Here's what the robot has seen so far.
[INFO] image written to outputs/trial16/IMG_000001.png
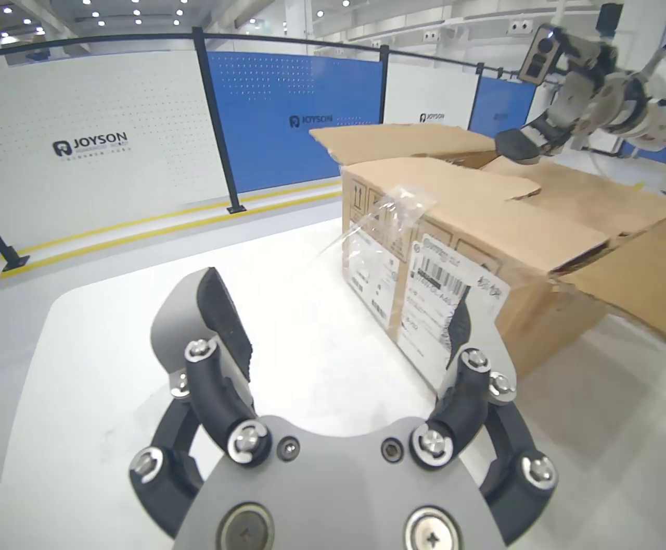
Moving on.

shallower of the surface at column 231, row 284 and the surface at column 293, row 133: The surface at column 231, row 284
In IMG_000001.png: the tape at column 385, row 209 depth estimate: 22.6cm
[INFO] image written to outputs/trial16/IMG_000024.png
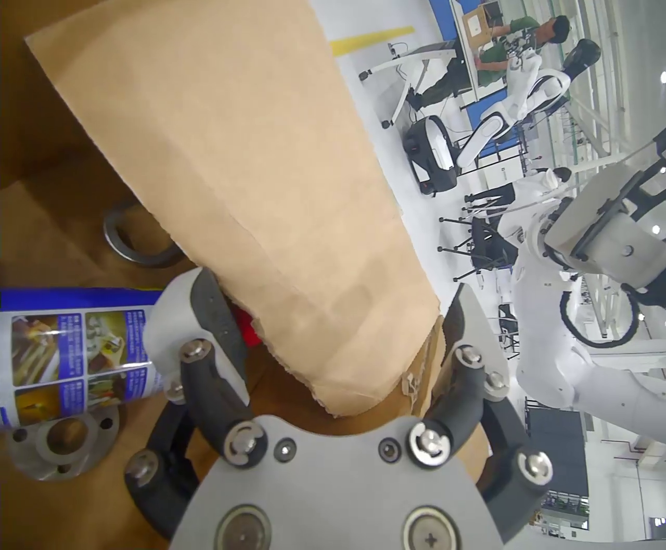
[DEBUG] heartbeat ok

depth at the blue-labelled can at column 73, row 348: 10.0cm
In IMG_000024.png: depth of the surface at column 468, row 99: 402.6cm
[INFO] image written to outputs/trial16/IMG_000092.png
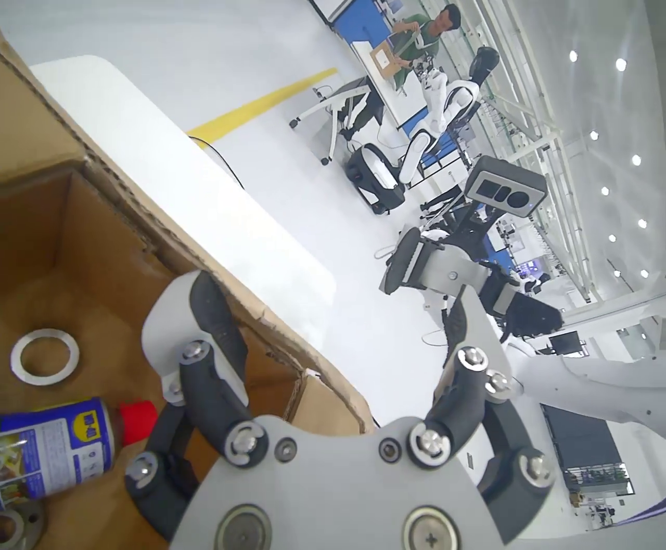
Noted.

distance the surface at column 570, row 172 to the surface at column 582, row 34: 251.4cm
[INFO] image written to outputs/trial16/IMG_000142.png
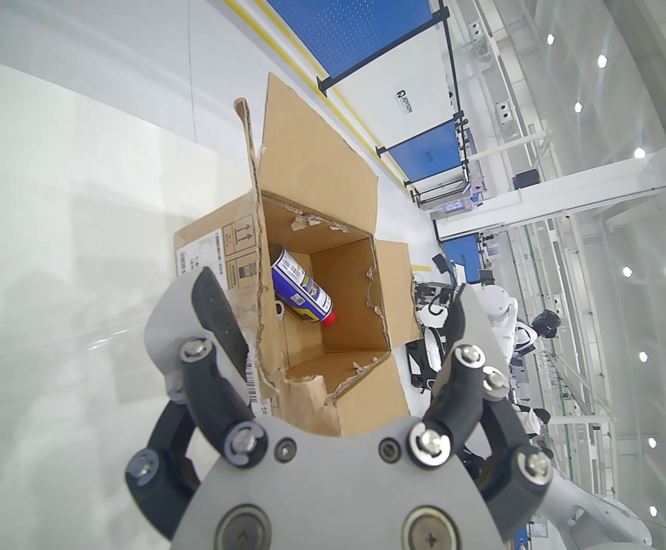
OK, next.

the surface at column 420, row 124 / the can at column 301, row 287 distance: 337.4cm
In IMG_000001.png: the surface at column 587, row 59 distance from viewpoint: 20.2cm
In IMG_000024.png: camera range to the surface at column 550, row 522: 315.2cm
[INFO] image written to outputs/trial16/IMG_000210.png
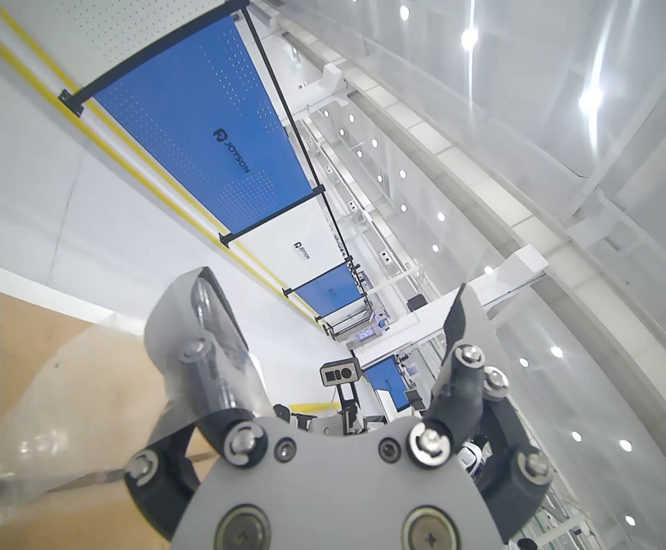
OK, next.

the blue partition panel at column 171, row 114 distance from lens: 159.3cm
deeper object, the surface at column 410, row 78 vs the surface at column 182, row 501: The surface at column 410, row 78
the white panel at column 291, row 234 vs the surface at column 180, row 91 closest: The surface at column 180, row 91
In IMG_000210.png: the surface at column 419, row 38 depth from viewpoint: 513.4cm
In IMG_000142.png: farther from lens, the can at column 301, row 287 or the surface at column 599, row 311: The surface at column 599, row 311
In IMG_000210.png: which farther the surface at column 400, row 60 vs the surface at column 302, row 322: The surface at column 400, row 60
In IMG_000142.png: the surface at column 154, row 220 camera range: 30.7cm
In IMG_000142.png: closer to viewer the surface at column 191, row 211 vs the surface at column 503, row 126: The surface at column 191, row 211
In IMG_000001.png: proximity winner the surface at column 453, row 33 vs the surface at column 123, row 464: The surface at column 123, row 464
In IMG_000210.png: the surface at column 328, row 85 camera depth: 672.2cm
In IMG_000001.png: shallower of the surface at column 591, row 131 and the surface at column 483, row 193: The surface at column 483, row 193
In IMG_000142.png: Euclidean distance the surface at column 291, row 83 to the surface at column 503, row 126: 474.0cm
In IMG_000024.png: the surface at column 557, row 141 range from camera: 493.2cm
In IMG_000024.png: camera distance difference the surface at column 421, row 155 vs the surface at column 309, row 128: 221.5cm
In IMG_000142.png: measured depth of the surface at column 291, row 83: 186.0cm
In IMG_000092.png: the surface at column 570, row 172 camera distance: 495.9cm
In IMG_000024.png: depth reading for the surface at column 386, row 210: 15.6cm
